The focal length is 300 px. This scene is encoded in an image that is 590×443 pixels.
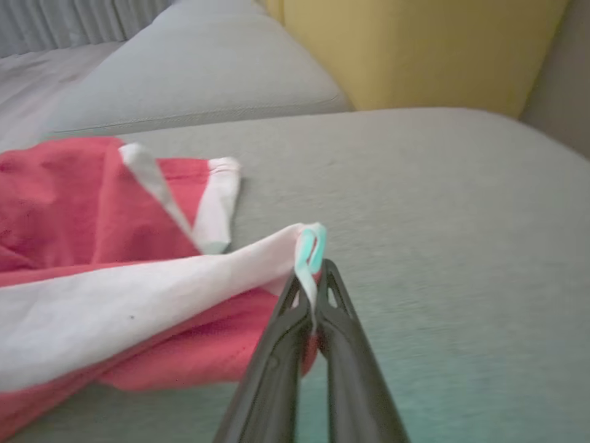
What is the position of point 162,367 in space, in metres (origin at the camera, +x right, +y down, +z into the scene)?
(-0.048, 0.052, 0.107)

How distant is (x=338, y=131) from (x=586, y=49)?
468 millimetres

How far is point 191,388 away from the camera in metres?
0.14

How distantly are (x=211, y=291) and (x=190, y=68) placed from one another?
64.2 centimetres

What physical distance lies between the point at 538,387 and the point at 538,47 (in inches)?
23.27

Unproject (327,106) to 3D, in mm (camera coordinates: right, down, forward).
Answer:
(61, -213, 581)

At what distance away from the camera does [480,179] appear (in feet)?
0.84

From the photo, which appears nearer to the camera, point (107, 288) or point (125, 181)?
point (107, 288)

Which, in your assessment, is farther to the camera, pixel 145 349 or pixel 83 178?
pixel 83 178

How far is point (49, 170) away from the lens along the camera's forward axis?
183 mm

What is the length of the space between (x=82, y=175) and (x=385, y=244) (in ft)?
0.62

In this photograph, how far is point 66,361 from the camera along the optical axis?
0.10m

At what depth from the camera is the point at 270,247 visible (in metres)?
0.11

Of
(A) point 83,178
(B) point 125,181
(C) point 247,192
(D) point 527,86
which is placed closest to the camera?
(B) point 125,181

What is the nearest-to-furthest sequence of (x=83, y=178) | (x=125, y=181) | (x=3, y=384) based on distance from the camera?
1. (x=3, y=384)
2. (x=125, y=181)
3. (x=83, y=178)

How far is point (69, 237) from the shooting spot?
16.7 centimetres

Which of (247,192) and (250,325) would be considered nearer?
(250,325)

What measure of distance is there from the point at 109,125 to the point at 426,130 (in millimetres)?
487

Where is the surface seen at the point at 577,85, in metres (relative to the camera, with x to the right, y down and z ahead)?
(0.467, -0.227, 0.481)

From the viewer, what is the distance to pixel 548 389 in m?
0.13

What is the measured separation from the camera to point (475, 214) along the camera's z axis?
0.717 feet

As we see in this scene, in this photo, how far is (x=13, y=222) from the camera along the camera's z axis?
6.33 inches
